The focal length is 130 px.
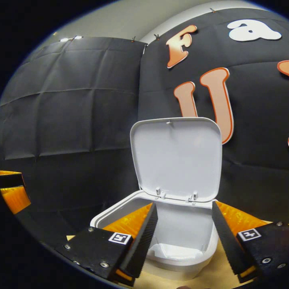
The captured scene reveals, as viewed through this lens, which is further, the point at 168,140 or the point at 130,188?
the point at 130,188

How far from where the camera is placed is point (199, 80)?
406mm

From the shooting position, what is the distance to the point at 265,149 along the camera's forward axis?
0.256 m

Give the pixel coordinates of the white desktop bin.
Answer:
(170, 259)

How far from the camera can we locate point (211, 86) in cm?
36.6

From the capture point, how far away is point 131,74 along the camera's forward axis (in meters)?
0.801

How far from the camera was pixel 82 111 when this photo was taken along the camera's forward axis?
685 millimetres

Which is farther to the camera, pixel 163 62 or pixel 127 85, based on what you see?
pixel 127 85

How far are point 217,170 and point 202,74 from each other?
0.444 m

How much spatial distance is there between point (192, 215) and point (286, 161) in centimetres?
33.3

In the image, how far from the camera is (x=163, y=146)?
26.0cm

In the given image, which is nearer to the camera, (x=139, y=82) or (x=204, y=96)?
(x=204, y=96)

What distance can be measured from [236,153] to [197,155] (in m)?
0.243

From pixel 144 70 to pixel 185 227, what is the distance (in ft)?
3.251

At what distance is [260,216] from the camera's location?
266 millimetres

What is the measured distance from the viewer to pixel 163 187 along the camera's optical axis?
0.946 feet

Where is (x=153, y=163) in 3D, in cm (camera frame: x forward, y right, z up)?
(28.2, 1.9, -4.7)

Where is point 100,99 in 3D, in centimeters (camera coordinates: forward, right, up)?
(72.2, -29.0, 30.8)
